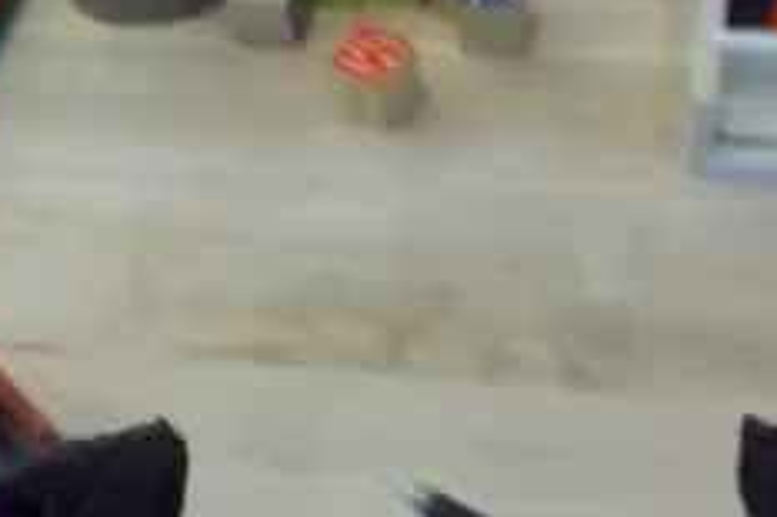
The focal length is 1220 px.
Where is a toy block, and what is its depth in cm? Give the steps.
Location: (378, 58)
Edges: (378, 28), (378, 125)
Size in pixels = 125 - 28 = 97 px
True size ≈ 4.2 cm
Depth = focal length * true size / size in pixels = 1220 * 4.2 / 97 = 52.8 cm
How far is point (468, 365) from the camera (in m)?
0.473
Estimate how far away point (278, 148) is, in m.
0.546
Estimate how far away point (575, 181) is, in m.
0.524
